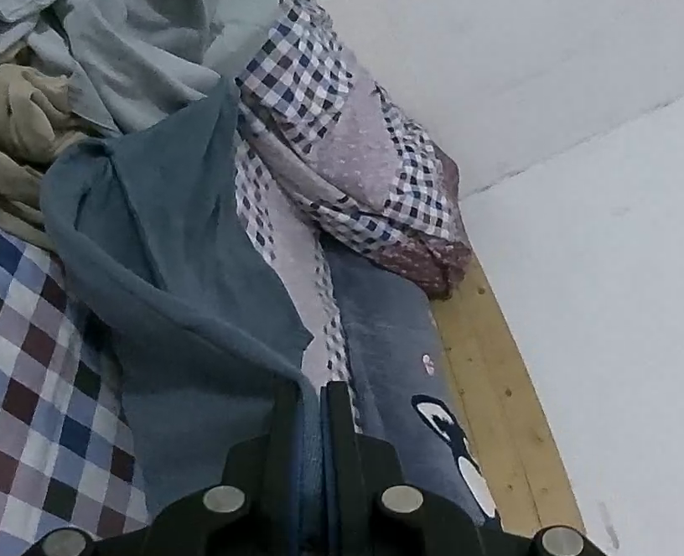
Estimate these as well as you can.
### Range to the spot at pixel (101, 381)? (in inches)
14.2 inches

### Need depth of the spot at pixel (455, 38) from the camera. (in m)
1.431 meters

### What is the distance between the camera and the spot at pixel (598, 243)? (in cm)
150.4 centimeters

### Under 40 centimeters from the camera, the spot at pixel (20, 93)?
yes

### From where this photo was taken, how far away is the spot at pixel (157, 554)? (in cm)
6.5 centimeters

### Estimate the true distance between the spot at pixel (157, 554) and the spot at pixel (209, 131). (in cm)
46.5 centimeters

